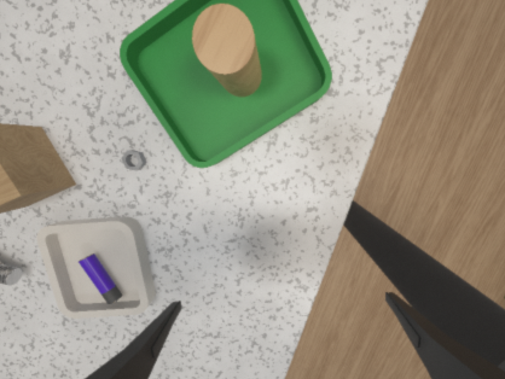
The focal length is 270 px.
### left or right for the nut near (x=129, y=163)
Left.

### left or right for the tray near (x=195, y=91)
Left.

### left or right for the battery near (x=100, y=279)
Left.

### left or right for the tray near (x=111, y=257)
Left.

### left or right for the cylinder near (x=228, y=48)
Left.

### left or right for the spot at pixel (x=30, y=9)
Left.

